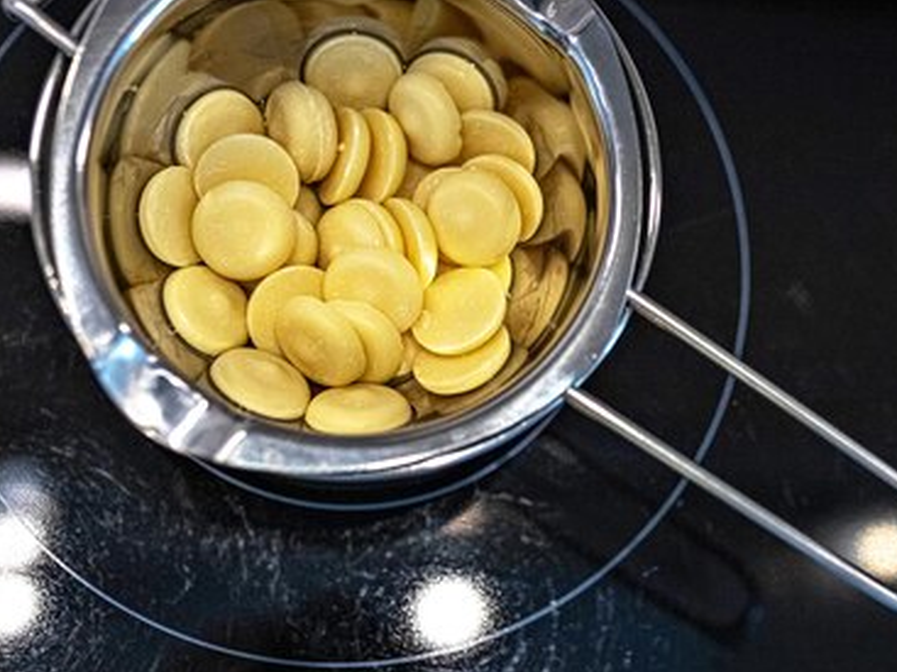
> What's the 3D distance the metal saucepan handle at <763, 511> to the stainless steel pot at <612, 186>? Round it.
Around 9 cm.
